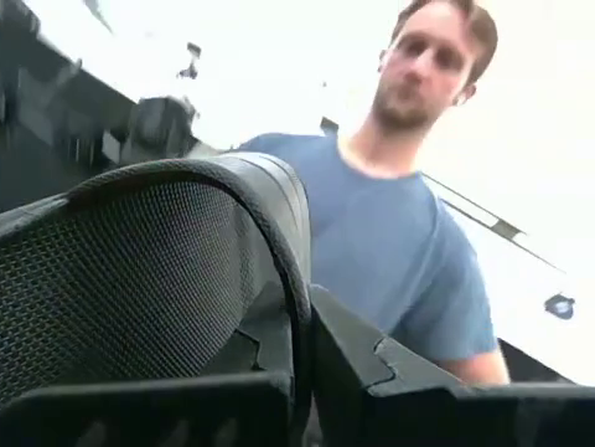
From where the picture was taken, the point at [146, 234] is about twelve centimetres away.
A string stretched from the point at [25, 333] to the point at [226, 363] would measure seven centimetres.
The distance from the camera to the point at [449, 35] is fifty-eight centimetres.
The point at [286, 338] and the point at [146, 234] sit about seven centimetres from each other.
